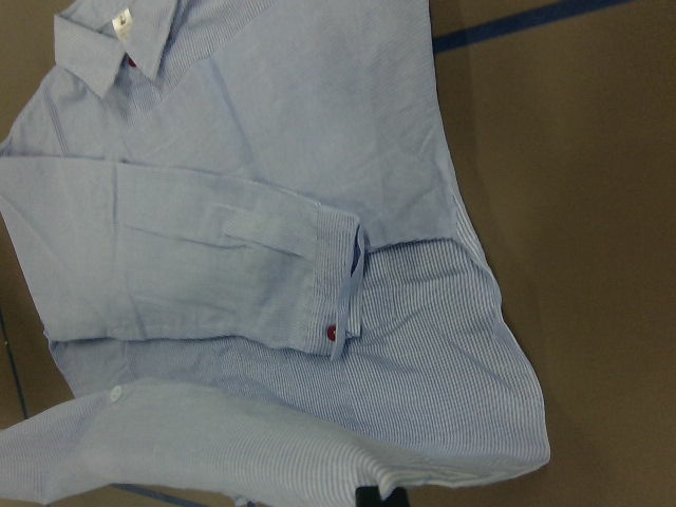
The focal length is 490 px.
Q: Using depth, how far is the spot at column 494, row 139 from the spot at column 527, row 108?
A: In the real scene, the spot at column 494, row 139 and the spot at column 527, row 108 are separated by 2.6 centimeters, point to point.
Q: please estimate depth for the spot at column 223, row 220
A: The camera sees the spot at column 223, row 220 at a depth of 42.4 centimeters.
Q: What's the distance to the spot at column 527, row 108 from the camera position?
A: The estimated depth of the spot at column 527, row 108 from the camera is 29.3 centimeters.
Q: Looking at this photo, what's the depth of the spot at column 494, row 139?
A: The estimated depth of the spot at column 494, row 139 from the camera is 30.5 centimeters.
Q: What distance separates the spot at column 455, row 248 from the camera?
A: In camera coordinates, the spot at column 455, row 248 has a depth of 32.9 centimeters.
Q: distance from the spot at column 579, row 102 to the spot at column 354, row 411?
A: The spot at column 579, row 102 and the spot at column 354, row 411 are 27.4 centimeters apart.
